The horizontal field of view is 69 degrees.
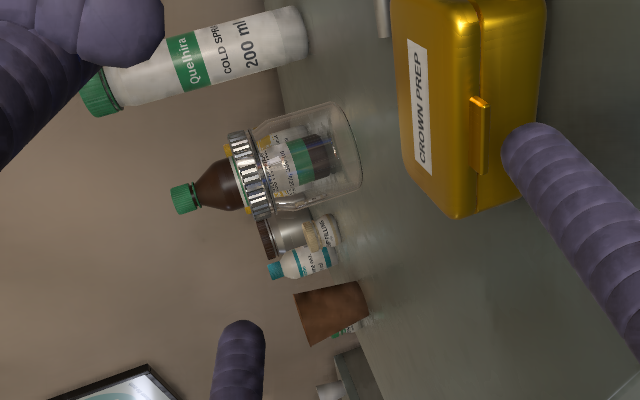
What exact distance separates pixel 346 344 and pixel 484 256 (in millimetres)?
1285

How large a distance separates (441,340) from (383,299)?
0.144 meters

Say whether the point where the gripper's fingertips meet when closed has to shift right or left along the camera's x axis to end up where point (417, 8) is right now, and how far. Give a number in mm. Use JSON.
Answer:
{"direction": "right", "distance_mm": 36}

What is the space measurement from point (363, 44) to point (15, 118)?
250 mm

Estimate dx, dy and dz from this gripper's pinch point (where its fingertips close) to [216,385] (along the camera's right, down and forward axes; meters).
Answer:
(-0.025, 0.064, 0.008)

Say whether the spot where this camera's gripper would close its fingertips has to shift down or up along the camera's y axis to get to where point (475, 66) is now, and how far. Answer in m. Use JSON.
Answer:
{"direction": "up", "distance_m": 0.032}

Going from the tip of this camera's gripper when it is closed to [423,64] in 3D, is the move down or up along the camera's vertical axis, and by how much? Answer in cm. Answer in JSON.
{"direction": "up", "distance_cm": 3.7}

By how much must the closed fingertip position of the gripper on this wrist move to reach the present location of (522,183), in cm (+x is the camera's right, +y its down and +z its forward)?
(5.8, 0.1, -2.4)

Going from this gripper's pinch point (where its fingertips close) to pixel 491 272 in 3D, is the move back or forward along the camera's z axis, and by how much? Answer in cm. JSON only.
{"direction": "forward", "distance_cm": 7.7}

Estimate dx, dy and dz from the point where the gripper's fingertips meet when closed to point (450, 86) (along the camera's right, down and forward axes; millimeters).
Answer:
(45, -28, -5)

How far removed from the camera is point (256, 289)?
106.2cm

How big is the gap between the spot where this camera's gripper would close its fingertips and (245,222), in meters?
0.763

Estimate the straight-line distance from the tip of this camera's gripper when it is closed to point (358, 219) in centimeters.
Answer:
32.6

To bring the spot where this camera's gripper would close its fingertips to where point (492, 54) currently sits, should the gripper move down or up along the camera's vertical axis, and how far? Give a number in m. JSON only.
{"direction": "up", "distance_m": 0.035}

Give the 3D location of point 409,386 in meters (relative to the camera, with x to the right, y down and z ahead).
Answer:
(0.092, 0.191, 0.481)

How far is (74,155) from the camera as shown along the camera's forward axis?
66.9 cm

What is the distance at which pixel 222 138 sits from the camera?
2.407 feet

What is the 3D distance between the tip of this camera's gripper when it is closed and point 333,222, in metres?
0.448

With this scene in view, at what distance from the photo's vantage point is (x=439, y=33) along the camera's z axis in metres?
0.132

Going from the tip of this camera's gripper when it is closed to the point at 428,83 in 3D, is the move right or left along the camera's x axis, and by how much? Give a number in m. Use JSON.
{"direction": "right", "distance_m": 0.042}
